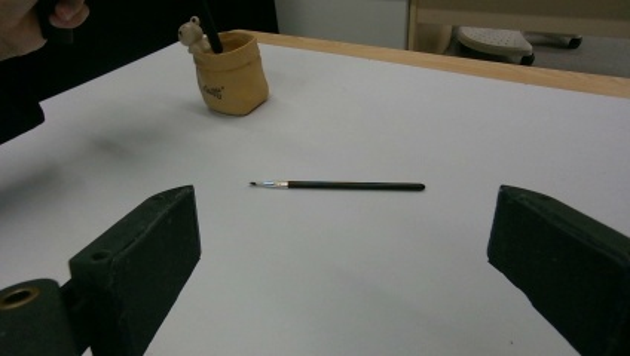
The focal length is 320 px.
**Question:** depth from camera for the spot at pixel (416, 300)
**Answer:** 7.7 inches

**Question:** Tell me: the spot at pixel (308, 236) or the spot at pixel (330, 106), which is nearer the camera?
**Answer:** The spot at pixel (308, 236)

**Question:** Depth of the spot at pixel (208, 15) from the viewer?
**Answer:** 13.4 inches

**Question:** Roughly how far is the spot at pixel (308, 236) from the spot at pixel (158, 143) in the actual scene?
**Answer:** 9.0 inches

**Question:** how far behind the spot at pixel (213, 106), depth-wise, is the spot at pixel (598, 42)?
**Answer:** 52.3 inches

